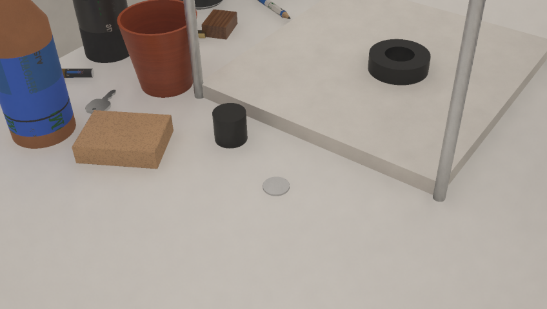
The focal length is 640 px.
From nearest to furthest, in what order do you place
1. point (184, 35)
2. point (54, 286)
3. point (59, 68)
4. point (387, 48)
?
point (54, 286), point (59, 68), point (184, 35), point (387, 48)

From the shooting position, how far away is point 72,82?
730 mm

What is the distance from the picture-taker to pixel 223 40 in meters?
0.798

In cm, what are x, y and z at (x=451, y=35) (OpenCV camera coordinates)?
(21.2, -14.1, 76.2)

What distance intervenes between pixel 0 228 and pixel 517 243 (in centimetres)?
43.6

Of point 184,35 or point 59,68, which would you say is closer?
point 59,68

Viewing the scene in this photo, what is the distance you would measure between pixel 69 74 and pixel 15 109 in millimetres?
134

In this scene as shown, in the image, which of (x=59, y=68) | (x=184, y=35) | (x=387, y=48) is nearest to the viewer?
(x=59, y=68)

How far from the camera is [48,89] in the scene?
0.606m

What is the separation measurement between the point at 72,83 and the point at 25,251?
257 mm

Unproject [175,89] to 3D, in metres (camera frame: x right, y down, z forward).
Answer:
(-0.107, -0.071, 0.698)

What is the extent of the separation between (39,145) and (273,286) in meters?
0.292

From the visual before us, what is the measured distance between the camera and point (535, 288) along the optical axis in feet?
1.606

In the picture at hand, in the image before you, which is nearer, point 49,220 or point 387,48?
point 49,220

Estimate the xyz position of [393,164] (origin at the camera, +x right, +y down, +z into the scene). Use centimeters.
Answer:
(10.9, 0.9, 58.2)

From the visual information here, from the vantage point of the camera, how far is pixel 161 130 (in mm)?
620

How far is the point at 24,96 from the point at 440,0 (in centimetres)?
55.6

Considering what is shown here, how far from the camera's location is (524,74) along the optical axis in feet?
2.274

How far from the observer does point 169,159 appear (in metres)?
0.619

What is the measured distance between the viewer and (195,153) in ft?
2.052

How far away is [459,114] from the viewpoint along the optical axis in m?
0.506

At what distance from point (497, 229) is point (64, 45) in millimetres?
919
